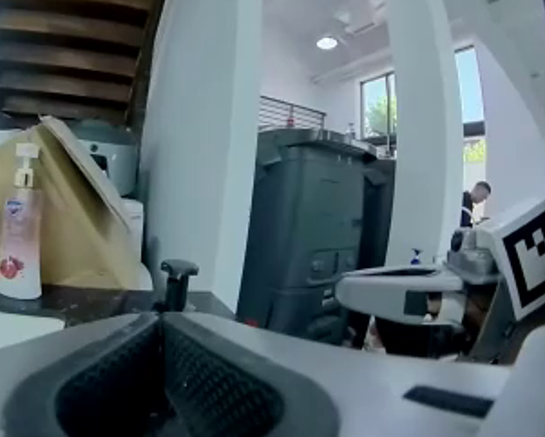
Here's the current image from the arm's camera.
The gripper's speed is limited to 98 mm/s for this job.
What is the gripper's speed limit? 98 mm/s
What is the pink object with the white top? It is a pump bottle, probably of liquid soap.
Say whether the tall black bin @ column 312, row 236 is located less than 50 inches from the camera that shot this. Yes.
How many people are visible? One person
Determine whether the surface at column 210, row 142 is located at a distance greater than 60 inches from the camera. No.
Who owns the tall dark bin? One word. Unknown
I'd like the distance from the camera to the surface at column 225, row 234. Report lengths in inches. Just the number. 32.5
